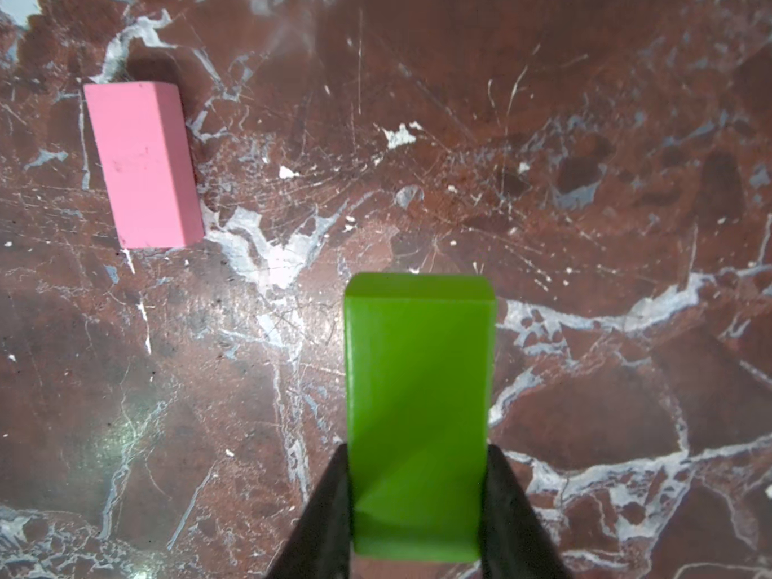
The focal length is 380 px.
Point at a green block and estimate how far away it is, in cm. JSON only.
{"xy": [418, 321], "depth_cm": 7.3}
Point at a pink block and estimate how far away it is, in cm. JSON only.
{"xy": [136, 112], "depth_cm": 14.4}
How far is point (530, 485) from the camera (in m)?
0.197
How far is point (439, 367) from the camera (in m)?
0.075
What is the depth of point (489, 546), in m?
0.079
